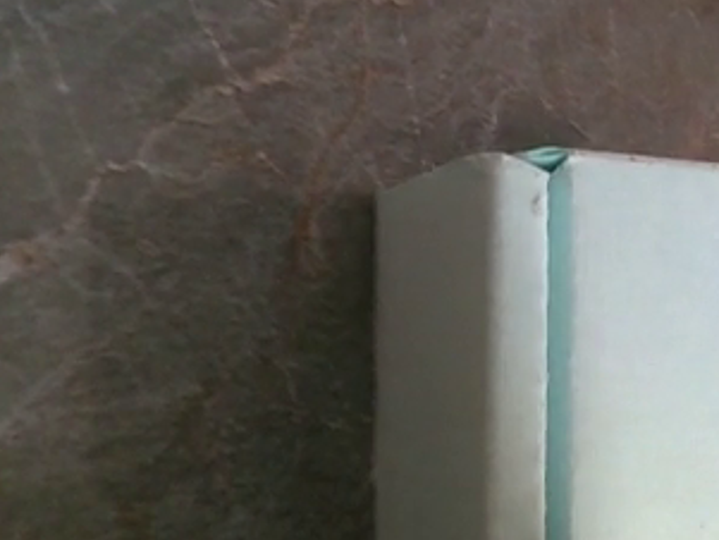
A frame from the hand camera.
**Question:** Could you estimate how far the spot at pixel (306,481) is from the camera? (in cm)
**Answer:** approx. 11.7 centimeters

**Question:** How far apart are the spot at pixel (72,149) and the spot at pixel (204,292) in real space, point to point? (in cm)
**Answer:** approx. 2.1 centimeters

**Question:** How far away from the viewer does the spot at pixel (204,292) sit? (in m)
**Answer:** approx. 0.106 meters

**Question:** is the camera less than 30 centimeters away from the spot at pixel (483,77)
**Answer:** yes

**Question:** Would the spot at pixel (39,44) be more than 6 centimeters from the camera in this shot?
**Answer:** yes

